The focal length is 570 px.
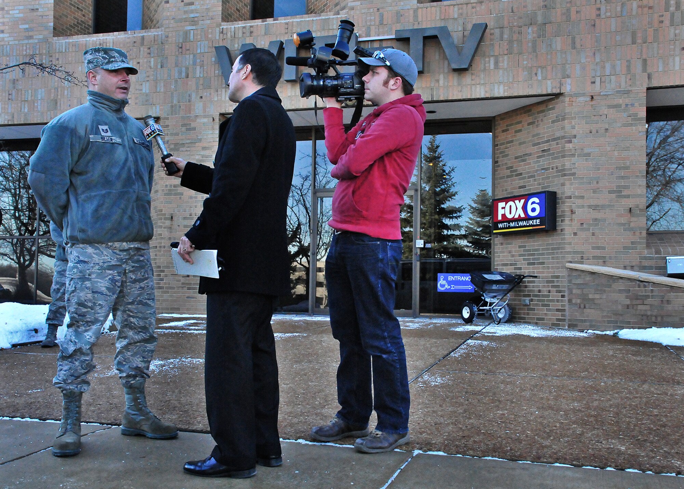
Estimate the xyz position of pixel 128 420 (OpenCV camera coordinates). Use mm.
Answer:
(-1118, 920, 3010)

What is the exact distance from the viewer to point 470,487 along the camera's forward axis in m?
2.32

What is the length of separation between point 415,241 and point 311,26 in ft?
14.7

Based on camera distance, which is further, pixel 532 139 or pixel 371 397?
pixel 532 139

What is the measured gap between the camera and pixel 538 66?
31.3 ft

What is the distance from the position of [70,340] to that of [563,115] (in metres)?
8.65

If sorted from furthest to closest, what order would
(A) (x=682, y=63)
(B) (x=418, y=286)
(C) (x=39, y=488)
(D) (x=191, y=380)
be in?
(B) (x=418, y=286)
(A) (x=682, y=63)
(D) (x=191, y=380)
(C) (x=39, y=488)

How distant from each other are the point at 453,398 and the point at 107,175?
2591mm

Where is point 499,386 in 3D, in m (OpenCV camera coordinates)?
(1.17, 1.06, 4.29)

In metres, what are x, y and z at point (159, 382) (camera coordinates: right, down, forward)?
(-1.37, 1.04, 4.32)

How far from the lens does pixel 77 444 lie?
2.70 m

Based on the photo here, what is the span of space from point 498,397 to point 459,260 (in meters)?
7.12

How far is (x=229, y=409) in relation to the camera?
2471 mm

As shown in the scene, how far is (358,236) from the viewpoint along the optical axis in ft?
9.66

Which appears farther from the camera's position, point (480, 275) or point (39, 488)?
point (480, 275)

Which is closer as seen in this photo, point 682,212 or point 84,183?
point 84,183

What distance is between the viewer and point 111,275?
2.99 metres

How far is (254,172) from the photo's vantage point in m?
2.58

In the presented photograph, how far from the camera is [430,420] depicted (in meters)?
3.35

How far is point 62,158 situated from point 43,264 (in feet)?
36.7

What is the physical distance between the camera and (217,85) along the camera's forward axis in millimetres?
10922

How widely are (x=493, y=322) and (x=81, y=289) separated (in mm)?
8022

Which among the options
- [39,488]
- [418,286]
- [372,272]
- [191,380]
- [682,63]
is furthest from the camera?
[418,286]
